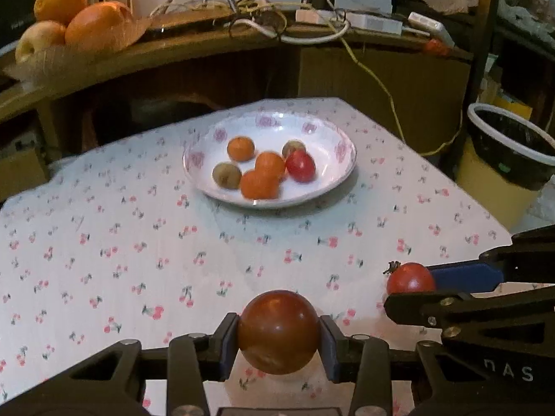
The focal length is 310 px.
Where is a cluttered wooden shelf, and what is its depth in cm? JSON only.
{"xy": [193, 55], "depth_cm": 36.0}
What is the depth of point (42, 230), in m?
0.27
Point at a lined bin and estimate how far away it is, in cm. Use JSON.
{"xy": [515, 147], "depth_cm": 43.7}
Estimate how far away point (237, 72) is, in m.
0.50
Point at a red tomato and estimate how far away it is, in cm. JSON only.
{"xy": [300, 166], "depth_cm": 29.4}
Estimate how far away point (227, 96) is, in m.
0.47
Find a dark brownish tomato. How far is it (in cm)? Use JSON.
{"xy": [278, 337], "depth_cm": 12.3}
